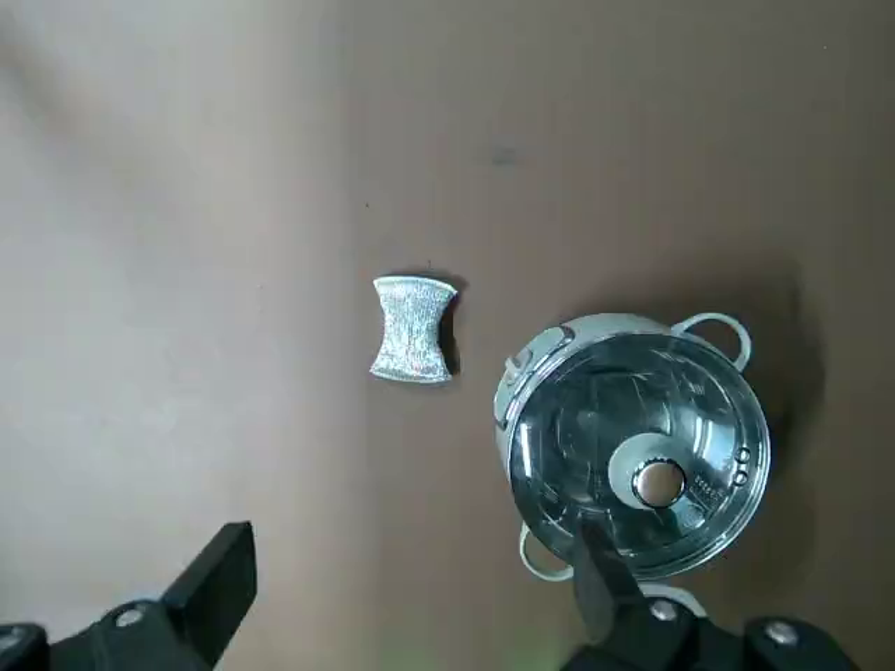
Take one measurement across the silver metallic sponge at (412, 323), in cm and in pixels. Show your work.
Physical span ~ 11.7 cm
Opposite edges: (409, 380), (415, 277)
Apparent span = sqrt((415 - 409)**2 + (380 - 277)**2) = 103 px
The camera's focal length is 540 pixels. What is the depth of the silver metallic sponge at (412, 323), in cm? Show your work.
Distance from the camera = focal length * physical span / apparent span = 540 * 11.7 / 103 = 61.3 cm
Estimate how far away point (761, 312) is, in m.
0.603
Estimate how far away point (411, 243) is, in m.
0.609
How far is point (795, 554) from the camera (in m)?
0.641
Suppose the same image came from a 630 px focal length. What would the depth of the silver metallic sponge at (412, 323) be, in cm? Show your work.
Distance from the camera = focal length * physical span / apparent span = 630 * 11.7 / 103 = 71.6 cm
